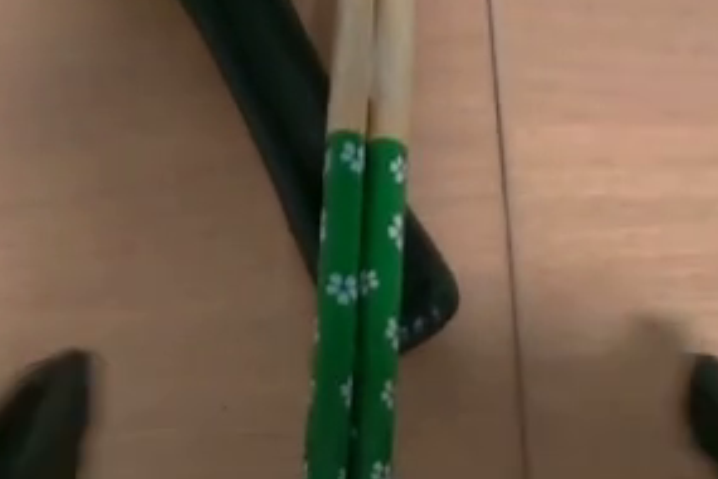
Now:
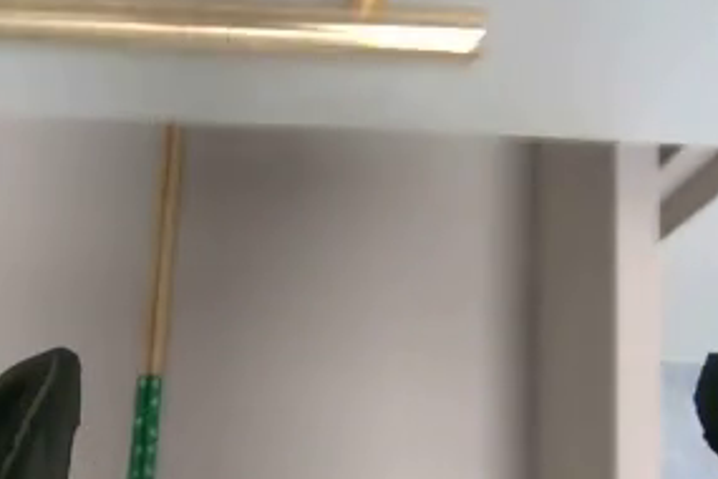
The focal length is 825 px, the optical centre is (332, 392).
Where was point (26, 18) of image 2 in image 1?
out of view
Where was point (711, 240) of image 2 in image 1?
out of view
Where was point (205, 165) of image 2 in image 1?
hidden
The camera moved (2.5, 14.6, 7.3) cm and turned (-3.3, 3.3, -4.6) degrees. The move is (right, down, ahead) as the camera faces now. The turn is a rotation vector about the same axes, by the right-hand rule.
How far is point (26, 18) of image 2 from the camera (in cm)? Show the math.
In image 1: out of view, so can't triangulate
Depth by eye ≈ 18.8 cm
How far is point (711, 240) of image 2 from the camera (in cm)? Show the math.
In image 1: out of view, so can't triangulate
Depth by eye ≈ 39.0 cm
